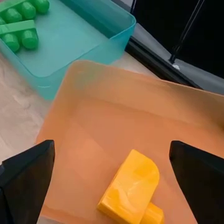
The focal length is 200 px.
does the camera sit more than 16 inches from the orange tray at (207, 137) No.
For the log: distance between the orange tray at (207, 137) and point (177, 118) in inches? No need to be exact. Don't use digits. Two inches.
Tell me whether point (183, 53) is closer to the camera than point (136, 94). No.
Camera-to-point (50, 160) range in inches? No need to be exact. Don't use digits. Four inches.
How much distance separates the camera from point (70, 66) in inches? No need to be exact. Don't use digits. Ten inches.
How much distance separates the camera from point (191, 190) in inches? No need to be exact. Don't use digits. Four inches.
